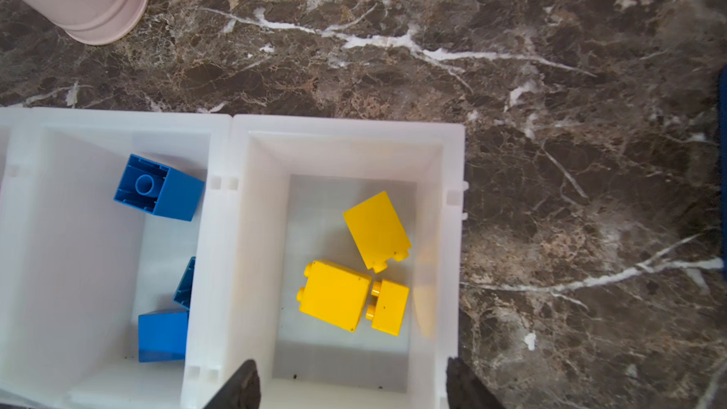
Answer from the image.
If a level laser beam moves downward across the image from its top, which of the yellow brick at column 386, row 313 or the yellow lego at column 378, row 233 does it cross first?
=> the yellow lego
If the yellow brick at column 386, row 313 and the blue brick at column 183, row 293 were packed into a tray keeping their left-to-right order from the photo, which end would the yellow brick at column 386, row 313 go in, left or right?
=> right
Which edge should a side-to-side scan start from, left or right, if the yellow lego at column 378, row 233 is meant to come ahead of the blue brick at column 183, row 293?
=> right
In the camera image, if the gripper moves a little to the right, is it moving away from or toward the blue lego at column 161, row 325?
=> away from
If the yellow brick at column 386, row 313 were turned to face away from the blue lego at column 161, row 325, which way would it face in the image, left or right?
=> right
